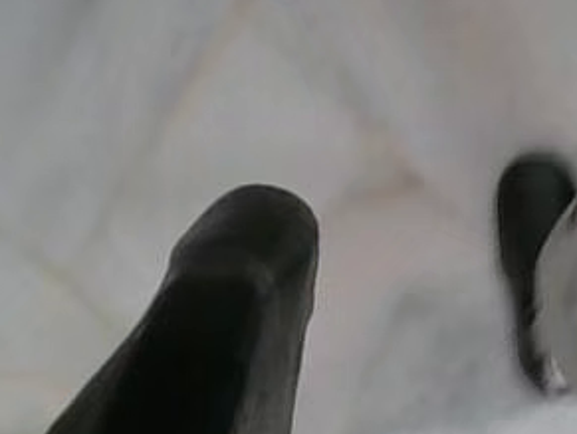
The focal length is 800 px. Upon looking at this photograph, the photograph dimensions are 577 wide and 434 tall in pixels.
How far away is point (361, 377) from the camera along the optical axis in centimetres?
62.7

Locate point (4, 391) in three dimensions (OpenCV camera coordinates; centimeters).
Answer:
(-22.1, 13.9, 68.3)

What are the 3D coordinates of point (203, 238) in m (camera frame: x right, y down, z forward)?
(-0.009, 0.002, 0.089)

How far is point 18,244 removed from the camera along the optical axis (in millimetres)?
667

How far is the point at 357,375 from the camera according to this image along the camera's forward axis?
62.8cm

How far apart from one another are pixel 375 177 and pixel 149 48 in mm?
198

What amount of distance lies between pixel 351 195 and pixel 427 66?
0.114 metres

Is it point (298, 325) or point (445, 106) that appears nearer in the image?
point (298, 325)

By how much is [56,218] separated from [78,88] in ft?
0.339

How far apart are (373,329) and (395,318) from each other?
0.064 feet

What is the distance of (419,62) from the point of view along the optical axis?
1.951 feet

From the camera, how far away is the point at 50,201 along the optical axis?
2.161 ft

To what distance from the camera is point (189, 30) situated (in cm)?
62.3

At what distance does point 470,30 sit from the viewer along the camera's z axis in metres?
0.586

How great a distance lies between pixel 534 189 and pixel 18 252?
404mm

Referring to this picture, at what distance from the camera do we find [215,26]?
61.9cm

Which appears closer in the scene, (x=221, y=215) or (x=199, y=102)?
(x=221, y=215)

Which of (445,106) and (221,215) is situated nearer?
(221,215)

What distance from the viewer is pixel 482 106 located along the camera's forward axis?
1.935ft

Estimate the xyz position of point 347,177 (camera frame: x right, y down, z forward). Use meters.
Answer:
(0.047, -0.030, 0.614)

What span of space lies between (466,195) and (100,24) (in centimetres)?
30.8
